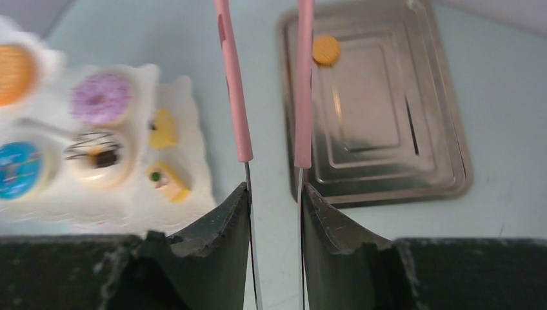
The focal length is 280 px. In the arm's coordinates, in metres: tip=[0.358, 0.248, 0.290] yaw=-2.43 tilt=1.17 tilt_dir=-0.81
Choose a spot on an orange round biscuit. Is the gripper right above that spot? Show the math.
Orange round biscuit: at (17, 64)
Going straight down, the gripper lands at: (299, 218)
Gap right in the picture ~ -0.196 m
Gap up in the picture ~ 0.100 m
Picture right, in the arm's axes = (cos(yaw), sin(yaw)) = (cos(-2.43), sin(-2.43)) = (-0.757, -0.653)
Picture up, in the arm's axes = (-sin(yaw), cos(yaw)) = (0.653, -0.757)
Move = gap right * picture right + gap up * picture up = -0.196 * (-0.757, -0.653) + 0.100 * (0.653, -0.757) = (0.214, 0.052) m
Target = tip + move = (0.358, 0.248) + (0.214, 0.052) = (0.572, 0.300) m
Length of the move = sqrt(0.214**2 + 0.052**2) = 0.220 m
Lined up (within 0.02 m)? 0.220 >= 0.02, so no
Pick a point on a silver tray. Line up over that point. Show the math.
Silver tray: at (390, 156)
Going straight down, the gripper lands at: (299, 218)
Gap right in the picture ~ 0.140 m
Gap up in the picture ~ 0.089 m
Picture right, in the arm's axes = (cos(yaw), sin(yaw)) = (cos(-2.43), sin(-2.43)) = (-0.757, -0.653)
Picture up, in the arm's axes = (-sin(yaw), cos(yaw)) = (0.653, -0.757)
Move = gap right * picture right + gap up * picture up = 0.140 * (-0.757, -0.653) + 0.089 * (0.653, -0.757) = (-0.048, -0.159) m
Target = tip + move = (0.358, 0.248) + (-0.048, -0.159) = (0.310, 0.089) m
Length of the move = sqrt((-0.048)**2 + (-0.159)**2) = 0.166 m
Lined up already (within 0.02 m)? 0.166 >= 0.02, so no
